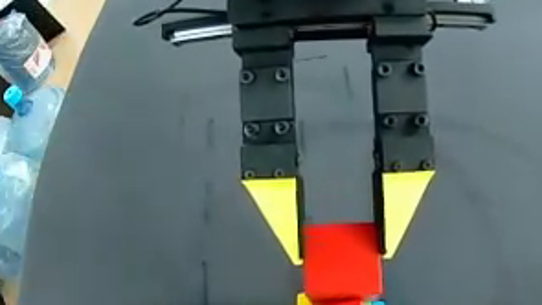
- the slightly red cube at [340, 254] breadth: 0.033 meters
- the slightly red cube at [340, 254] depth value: 0.163 meters
